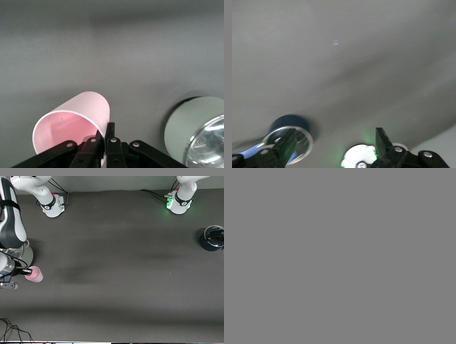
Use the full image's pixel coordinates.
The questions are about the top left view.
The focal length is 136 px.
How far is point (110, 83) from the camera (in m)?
0.41
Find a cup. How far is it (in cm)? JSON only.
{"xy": [71, 126], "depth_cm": 17.7}
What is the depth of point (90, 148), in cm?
10.7
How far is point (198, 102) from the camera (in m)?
0.38
